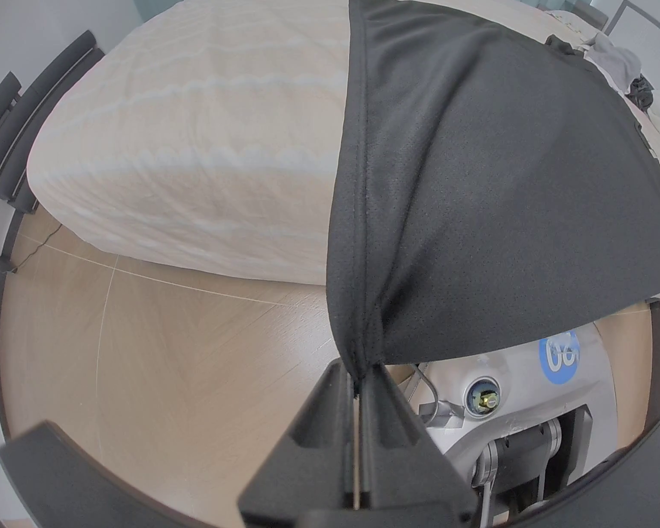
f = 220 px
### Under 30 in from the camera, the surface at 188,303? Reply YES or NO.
YES

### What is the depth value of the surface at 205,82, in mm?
The camera sees the surface at 205,82 at a depth of 147 mm.

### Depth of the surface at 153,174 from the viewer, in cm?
Measured from the camera, the surface at 153,174 is 15.7 cm away.

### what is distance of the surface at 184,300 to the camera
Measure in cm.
From the viewpoint of this photo, the surface at 184,300 is 54.7 cm away.

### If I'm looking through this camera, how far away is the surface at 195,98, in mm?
Along the camera's viewing axis, the surface at 195,98 is 143 mm out.

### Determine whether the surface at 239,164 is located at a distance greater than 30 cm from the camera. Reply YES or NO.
NO

